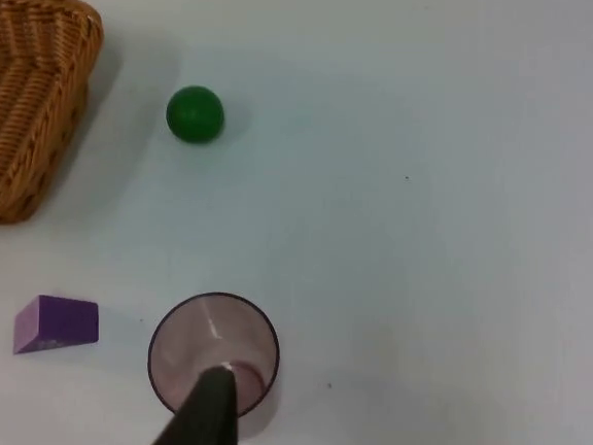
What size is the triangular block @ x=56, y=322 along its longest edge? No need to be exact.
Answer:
58 millimetres
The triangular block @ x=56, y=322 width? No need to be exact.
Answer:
37 millimetres
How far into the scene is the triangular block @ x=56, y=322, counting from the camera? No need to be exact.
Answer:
419 millimetres
